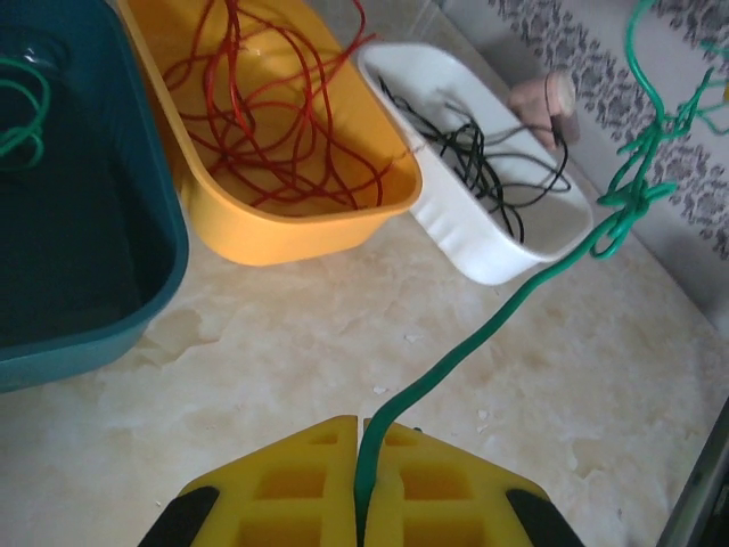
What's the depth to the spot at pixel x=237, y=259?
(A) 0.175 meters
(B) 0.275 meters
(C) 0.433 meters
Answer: (B)
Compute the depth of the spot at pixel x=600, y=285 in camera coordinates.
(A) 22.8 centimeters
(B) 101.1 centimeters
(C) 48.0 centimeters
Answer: (C)
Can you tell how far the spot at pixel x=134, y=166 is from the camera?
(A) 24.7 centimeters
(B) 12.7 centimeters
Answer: (A)
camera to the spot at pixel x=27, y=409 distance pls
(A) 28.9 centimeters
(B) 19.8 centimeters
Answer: (B)
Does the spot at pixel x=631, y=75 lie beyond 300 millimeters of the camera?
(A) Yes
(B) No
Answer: (A)
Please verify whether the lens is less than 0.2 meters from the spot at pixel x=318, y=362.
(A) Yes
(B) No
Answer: (B)
